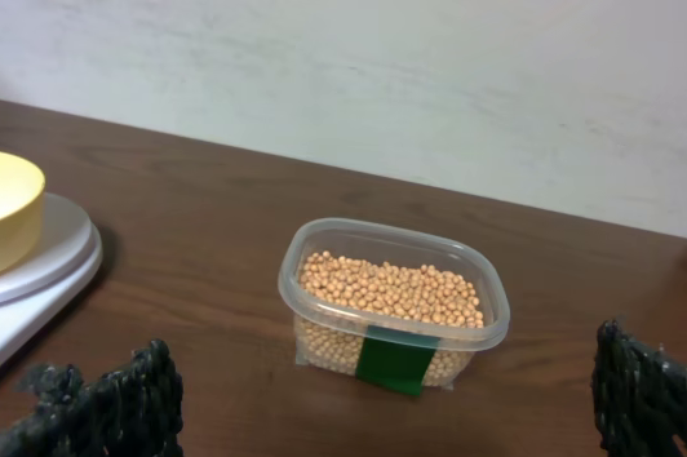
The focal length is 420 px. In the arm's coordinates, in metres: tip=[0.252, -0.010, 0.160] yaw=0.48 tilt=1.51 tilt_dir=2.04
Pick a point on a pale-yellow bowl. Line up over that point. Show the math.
Pale-yellow bowl: at (4, 178)
Going straight down, the gripper lands: below the image
Gap right in the image ≈ -0.257 m
Gap up in the image ≈ 0.214 m
Image right, in the arm's axes = (cos(yaw), sin(yaw)) = (cos(0.48), sin(0.48)) = (0.887, 0.462)
Image up, in the arm's axes = (-sin(yaw), cos(yaw)) = (-0.462, 0.887)
Move = gap right * image right + gap up * image up = -0.257 * (0.887, 0.462) + 0.214 * (-0.462, 0.887) = (-0.327, 0.071) m
Goal = tip + move = (0.252, -0.010) + (-0.327, 0.071) = (-0.075, 0.061) m
Length of the move = sqrt((-0.327)^2 + 0.071^2) = 0.335 m
Lined up to begin with (within 0.02 m)? 0.335 >= 0.02, so no
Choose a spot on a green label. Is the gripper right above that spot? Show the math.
Green label: at (394, 362)
Going straight down, the gripper lands: below the image
Gap right in the image ≈ 0.038 m
Gap up in the image ≈ 0.134 m
Image right, in the arm's axes = (cos(yaw), sin(yaw)) = (cos(0.48), sin(0.48)) = (0.887, 0.462)
Image up, in the arm's axes = (-sin(yaw), cos(yaw)) = (-0.462, 0.887)
Move = gap right * image right + gap up * image up = 0.038 * (0.887, 0.462) + 0.134 * (-0.462, 0.887) = (-0.028, 0.136) m
Goal = tip + move = (0.252, -0.010) + (-0.028, 0.136) = (0.224, 0.126) m
Length of the move = sqrt((-0.028)^2 + 0.136^2) = 0.139 m
Lined up (within 0.02 m)? 0.139 >= 0.02, so no
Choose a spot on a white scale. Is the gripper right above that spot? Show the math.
White scale: at (18, 298)
Going straight down, the gripper lands: below the image
Gap right in the image ≈ -0.208 m
Gap up in the image ≈ 0.148 m
Image right, in the arm's axes = (cos(yaw), sin(yaw)) = (cos(0.48), sin(0.48)) = (0.887, 0.462)
Image up, in the arm's axes = (-sin(yaw), cos(yaw)) = (-0.462, 0.887)
Move = gap right * image right + gap up * image up = -0.208 * (0.887, 0.462) + 0.148 * (-0.462, 0.887) = (-0.253, 0.035) m
Goal = tip + move = (0.252, -0.010) + (-0.253, 0.035) = (-0.001, 0.025) m
Length of the move = sqrt((-0.253)^2 + 0.035^2) = 0.255 m
Lined up (within 0.02 m)? 0.255 >= 0.02, so no
